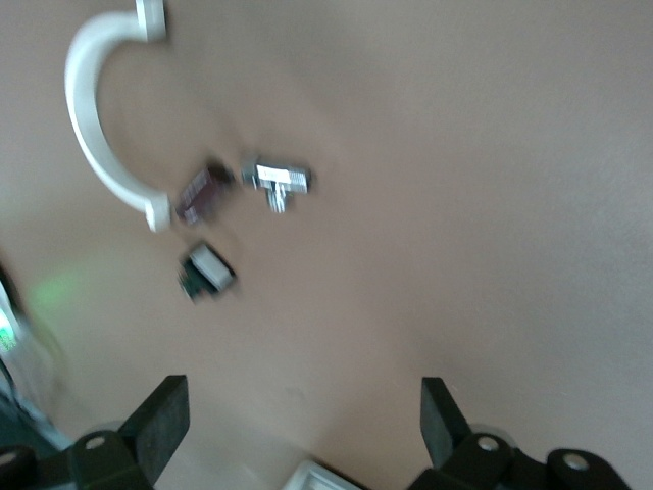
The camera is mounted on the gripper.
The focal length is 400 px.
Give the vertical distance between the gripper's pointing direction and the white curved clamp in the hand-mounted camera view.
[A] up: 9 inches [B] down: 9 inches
A
